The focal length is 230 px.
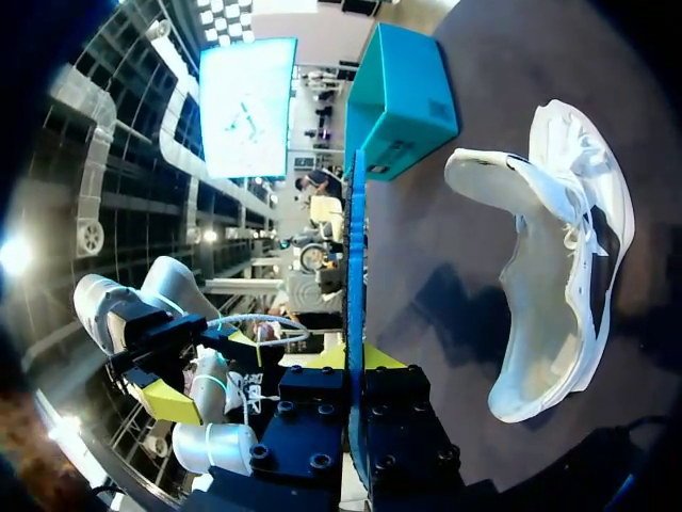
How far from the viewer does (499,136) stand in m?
0.235

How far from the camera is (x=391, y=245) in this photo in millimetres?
664

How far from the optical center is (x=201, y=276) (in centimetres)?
548.7

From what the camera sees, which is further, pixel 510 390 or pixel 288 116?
pixel 288 116

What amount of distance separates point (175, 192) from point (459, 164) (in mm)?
6130

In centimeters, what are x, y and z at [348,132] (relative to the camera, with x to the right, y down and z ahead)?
(-2.2, -41.3, 63.4)

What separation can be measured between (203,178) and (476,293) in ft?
22.385

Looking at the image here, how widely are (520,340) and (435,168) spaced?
0.376 metres

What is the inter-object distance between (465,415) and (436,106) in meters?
0.543

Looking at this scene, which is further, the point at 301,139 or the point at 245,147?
the point at 301,139

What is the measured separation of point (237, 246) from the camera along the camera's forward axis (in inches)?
261.82

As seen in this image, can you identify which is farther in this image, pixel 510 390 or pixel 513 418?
pixel 510 390

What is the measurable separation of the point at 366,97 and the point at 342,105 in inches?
254.50

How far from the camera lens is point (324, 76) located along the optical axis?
15.645 ft

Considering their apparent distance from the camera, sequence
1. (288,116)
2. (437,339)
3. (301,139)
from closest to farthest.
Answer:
(437,339) → (288,116) → (301,139)

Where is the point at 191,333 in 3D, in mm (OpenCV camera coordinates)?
(-169, 73, 176)

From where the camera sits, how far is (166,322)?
6.42 inches

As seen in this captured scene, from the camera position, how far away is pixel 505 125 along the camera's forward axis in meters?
0.217

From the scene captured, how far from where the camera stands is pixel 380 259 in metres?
0.754

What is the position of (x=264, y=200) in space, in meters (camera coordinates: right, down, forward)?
(-2.993, -2.041, 6.763)

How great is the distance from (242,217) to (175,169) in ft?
9.652

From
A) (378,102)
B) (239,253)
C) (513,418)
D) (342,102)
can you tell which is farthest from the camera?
(239,253)

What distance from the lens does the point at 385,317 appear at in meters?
0.713
